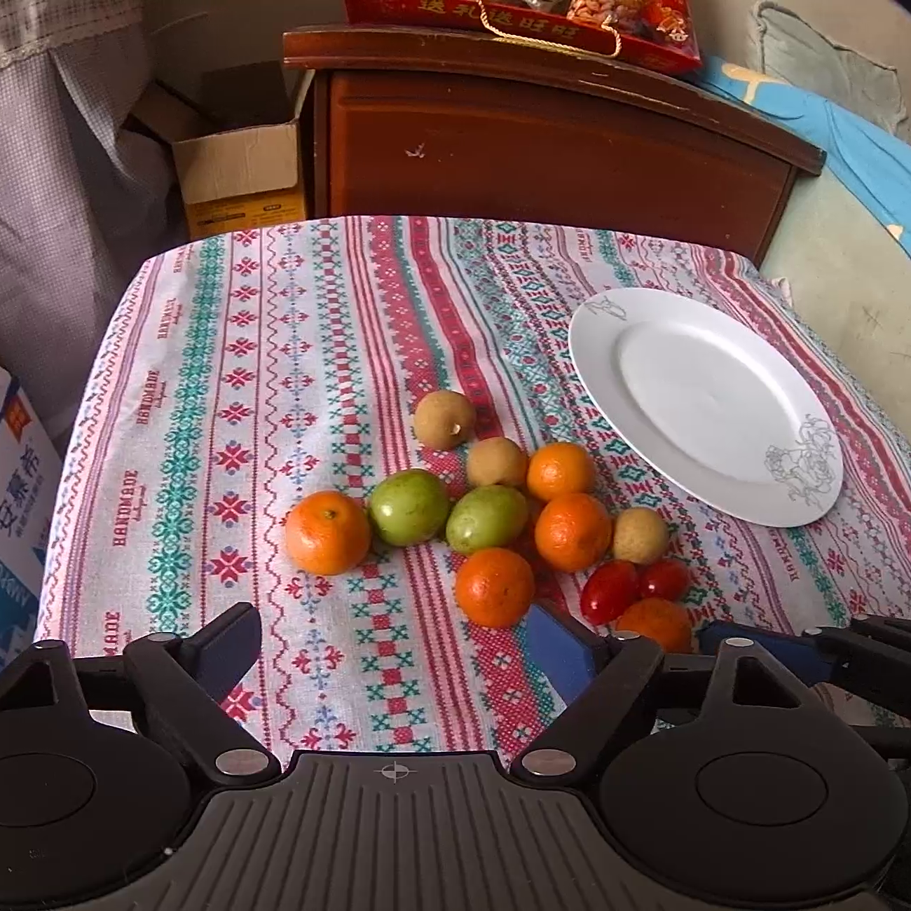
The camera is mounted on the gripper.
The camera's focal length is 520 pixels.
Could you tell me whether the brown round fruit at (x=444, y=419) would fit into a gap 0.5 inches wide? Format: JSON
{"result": false}
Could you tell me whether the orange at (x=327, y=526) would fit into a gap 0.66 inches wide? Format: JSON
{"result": false}
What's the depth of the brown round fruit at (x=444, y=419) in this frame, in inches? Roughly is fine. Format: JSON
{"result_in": 9}
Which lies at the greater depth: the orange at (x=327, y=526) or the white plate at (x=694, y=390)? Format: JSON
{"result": "white plate"}
